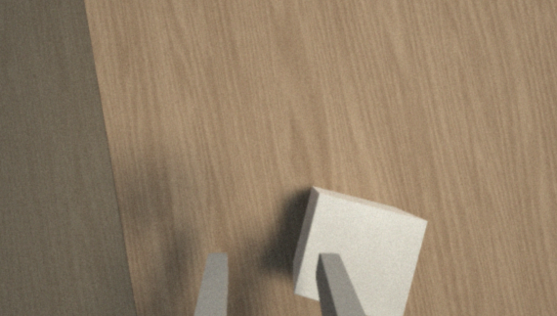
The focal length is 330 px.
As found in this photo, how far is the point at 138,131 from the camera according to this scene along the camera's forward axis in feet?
0.747

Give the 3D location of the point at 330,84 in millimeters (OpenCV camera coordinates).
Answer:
(33, -48, 224)

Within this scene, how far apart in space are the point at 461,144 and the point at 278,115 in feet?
0.380

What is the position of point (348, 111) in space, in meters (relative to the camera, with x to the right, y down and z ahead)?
(0.044, -0.031, 0.224)

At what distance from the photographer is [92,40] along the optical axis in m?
0.230

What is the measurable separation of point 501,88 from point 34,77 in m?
1.345

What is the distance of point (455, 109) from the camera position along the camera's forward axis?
222 mm

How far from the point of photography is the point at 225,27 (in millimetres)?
227

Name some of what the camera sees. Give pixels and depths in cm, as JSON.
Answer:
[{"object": "block", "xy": [363, 248], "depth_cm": 17.0}]

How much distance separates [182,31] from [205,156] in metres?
0.089

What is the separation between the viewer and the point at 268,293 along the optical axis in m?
0.223

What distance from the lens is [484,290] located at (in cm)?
22.0

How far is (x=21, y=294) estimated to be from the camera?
107.4 cm

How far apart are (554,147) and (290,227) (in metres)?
0.166

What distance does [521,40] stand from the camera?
0.726 ft
